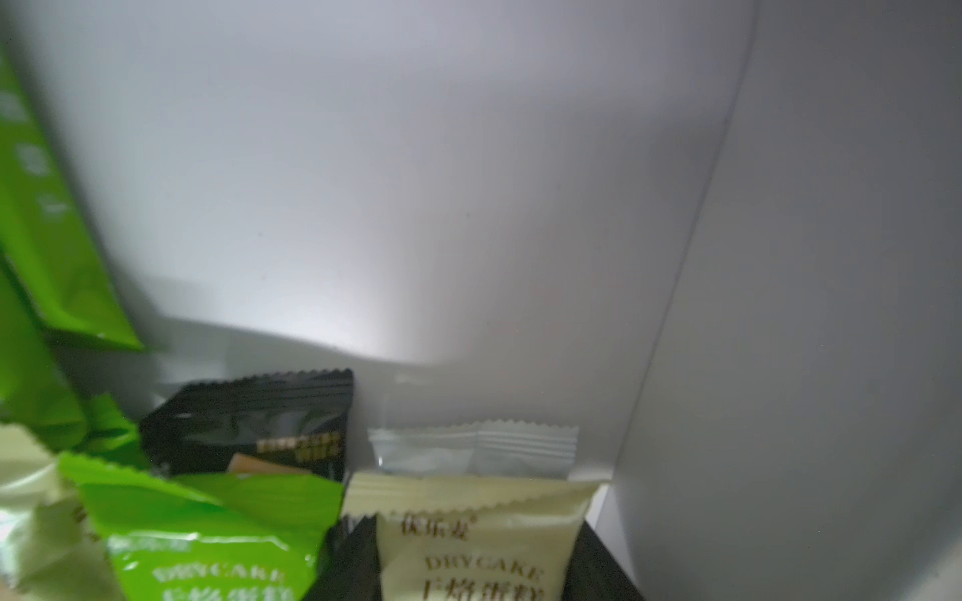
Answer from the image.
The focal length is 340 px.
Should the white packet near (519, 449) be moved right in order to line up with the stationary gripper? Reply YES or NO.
NO
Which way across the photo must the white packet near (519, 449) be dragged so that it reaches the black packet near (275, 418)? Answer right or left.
Left
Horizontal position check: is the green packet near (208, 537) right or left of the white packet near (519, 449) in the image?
Left
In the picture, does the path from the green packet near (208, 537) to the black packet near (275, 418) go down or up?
Up
